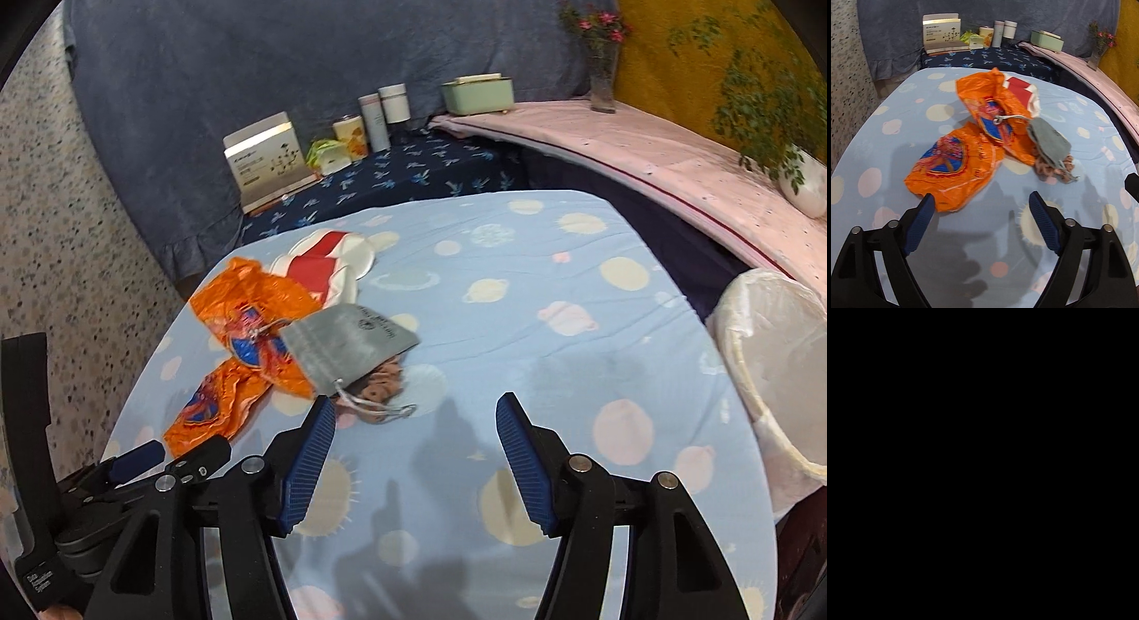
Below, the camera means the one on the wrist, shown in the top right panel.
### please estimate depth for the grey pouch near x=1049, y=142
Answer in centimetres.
19cm

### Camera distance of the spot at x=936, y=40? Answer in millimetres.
579mm

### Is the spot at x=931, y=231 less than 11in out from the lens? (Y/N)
Y

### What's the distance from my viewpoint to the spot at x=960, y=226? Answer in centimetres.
14cm

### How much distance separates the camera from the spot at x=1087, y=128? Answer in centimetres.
28cm

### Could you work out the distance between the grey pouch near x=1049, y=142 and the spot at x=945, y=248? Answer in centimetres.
19cm

